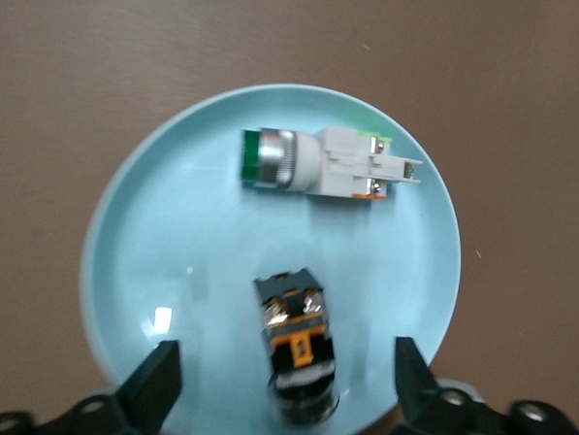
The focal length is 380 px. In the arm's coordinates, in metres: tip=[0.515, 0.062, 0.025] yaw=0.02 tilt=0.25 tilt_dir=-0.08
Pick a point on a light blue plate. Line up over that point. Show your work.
Light blue plate: pixel (181, 238)
Going straight down, the gripper lands at: (288, 343)
Gap right in the image ≈ -0.045 m
Gap up in the image ≈ 0.045 m
Image right, in the arm's axes = (cos(yaw), sin(yaw)) = (cos(0.02), sin(0.02)) = (1.000, 0.020)
Image up, in the arm's axes = (-sin(yaw), cos(yaw)) = (-0.020, 1.000)
Move = gap right × image right + gap up × image up = -0.045 × (1.000, 0.020) + 0.045 × (-0.020, 1.000) = (-0.046, 0.044) m
Goal = tip + move = (0.515, 0.062) + (-0.046, 0.044) = (0.469, 0.106) m
Length of the move = √((-0.046)² + 0.044²) = 0.064 m
Lined up already (within 0.02 m)? 0.064 ≥ 0.02, so no
